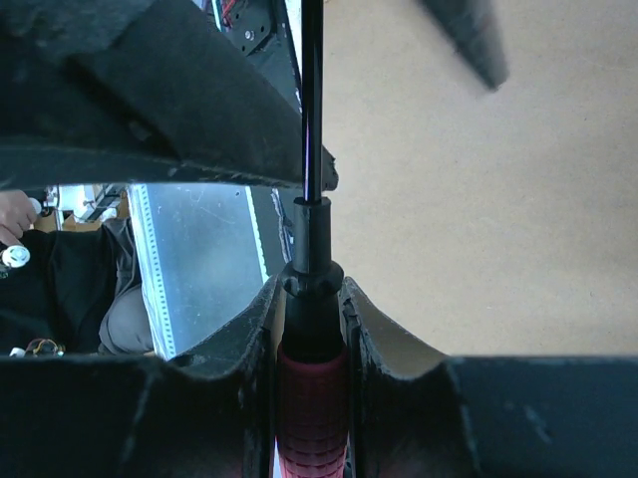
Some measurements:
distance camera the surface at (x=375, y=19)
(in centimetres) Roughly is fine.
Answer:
32
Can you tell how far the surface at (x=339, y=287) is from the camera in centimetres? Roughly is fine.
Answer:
10
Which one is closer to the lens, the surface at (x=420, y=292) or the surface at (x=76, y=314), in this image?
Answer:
surface at (x=420, y=292)
